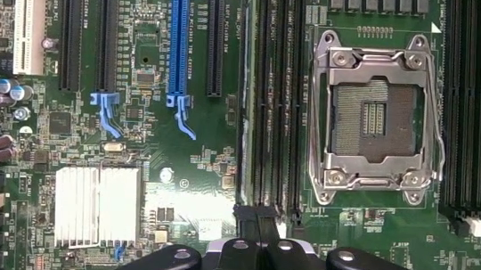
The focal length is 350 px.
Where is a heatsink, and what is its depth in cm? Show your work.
Location: (97, 200)
Endpoints: (55, 208), (139, 208)
Apparent span = 139 - 55 = 84 px
Actual span ~ 4.6 cm
Depth = focal length * actual span / apparent span = 350 * 4.6 / 84 = 19.2 cm
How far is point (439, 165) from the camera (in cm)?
20.9
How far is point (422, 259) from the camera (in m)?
0.215
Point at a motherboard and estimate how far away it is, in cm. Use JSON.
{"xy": [214, 42], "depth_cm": 20.4}
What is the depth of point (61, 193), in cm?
19.3
